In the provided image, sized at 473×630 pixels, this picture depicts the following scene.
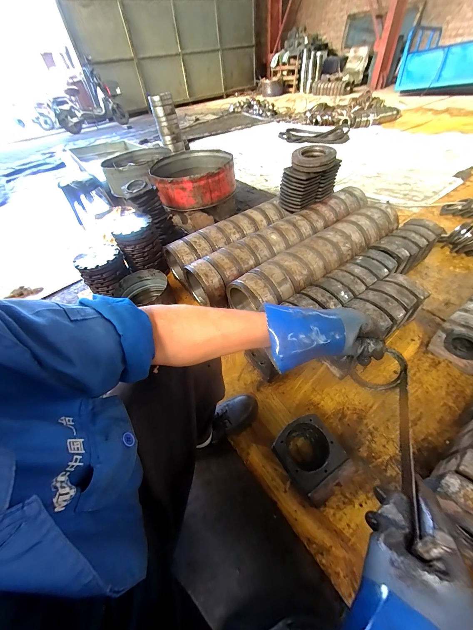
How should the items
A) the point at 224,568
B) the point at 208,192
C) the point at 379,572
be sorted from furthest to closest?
the point at 208,192
the point at 224,568
the point at 379,572

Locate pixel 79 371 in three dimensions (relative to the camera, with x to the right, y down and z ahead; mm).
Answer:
(-170, 62, 253)

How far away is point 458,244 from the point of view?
3.849ft

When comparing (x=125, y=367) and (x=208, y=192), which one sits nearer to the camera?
(x=125, y=367)

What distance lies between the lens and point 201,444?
2.179 ft

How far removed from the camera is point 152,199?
1247 millimetres

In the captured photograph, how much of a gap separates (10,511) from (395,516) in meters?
0.33

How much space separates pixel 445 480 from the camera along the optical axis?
0.51 metres

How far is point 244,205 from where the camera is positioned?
1.85m

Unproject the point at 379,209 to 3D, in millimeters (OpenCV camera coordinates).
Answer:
(714, -527, 1168)

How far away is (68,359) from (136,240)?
3.244 ft

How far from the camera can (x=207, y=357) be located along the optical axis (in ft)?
1.21

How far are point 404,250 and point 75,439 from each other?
4.063 ft

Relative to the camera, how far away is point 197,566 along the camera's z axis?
0.57m

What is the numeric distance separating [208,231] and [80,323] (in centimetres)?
98.6

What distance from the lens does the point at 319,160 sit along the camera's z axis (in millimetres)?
1067

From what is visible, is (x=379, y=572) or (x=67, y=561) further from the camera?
(x=379, y=572)

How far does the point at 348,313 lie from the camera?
1.227 feet

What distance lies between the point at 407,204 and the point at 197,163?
4.694 ft

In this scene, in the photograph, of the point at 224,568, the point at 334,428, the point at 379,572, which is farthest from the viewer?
the point at 334,428

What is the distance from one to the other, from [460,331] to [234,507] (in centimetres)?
87.4

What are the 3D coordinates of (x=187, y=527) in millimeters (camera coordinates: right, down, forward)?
(-128, 562, 617)

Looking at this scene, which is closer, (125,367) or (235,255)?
(125,367)
